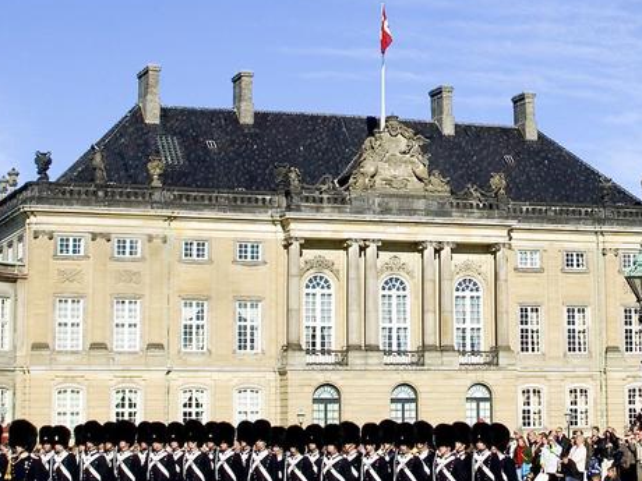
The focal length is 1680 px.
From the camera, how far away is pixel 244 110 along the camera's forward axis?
69.3 metres

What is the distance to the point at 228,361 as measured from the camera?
63.7 meters

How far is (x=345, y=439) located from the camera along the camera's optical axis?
27255 millimetres

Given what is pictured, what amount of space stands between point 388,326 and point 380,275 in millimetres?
2041

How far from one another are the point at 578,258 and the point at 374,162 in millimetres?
9816

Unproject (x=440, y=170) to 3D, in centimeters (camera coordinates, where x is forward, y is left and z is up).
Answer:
(6963, -496, 290)

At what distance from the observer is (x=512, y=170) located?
70786 millimetres

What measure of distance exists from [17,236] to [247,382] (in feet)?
33.8

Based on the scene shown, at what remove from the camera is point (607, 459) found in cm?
4239

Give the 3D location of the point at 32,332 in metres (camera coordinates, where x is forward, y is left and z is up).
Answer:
(60.91, 10.48, -3.35)

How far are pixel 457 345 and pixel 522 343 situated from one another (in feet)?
10.1

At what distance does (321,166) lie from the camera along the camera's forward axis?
6834cm

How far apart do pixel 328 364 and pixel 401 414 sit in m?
3.51

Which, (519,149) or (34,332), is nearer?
(34,332)

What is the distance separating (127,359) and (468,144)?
18.5m

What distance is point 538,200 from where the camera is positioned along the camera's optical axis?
228 feet

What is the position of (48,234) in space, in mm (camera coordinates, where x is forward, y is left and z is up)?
(61323, 9997, 204)

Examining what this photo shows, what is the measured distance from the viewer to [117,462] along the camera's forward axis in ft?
89.5

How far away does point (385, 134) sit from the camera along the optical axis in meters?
65.2
